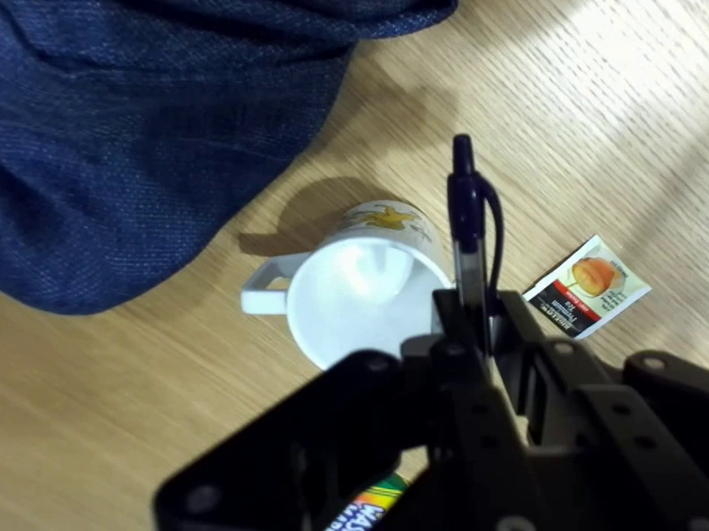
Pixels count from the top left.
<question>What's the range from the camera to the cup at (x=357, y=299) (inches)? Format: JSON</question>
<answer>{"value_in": 13.0}</answer>
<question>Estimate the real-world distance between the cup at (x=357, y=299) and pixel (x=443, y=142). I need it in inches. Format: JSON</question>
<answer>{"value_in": 4.3}</answer>
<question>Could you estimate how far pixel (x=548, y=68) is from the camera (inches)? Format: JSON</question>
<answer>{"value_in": 12.0}</answer>
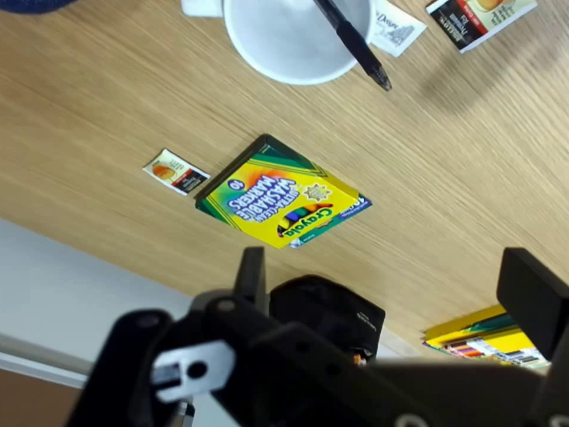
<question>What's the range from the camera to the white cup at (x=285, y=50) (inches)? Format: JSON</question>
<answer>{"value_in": 12.0}</answer>
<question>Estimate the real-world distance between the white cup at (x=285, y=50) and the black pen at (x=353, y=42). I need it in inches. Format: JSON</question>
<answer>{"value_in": 2.0}</answer>
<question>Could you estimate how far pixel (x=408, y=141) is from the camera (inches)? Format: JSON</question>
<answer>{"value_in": 18.2}</answer>
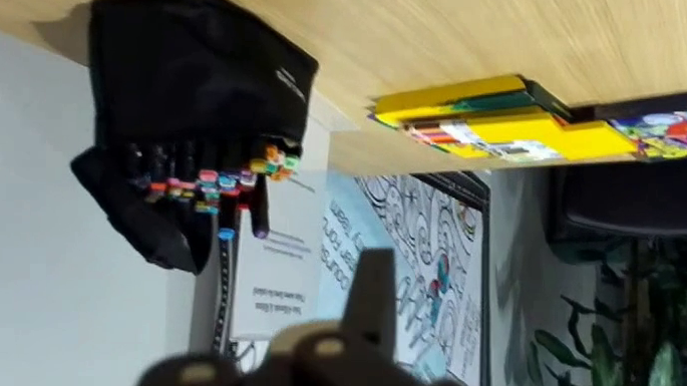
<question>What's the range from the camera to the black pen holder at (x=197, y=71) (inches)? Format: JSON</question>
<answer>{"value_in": 24.4}</answer>
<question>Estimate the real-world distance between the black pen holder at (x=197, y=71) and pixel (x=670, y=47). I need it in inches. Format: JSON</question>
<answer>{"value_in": 16.8}</answer>
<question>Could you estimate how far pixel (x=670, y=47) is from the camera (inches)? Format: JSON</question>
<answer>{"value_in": 25.9}</answer>
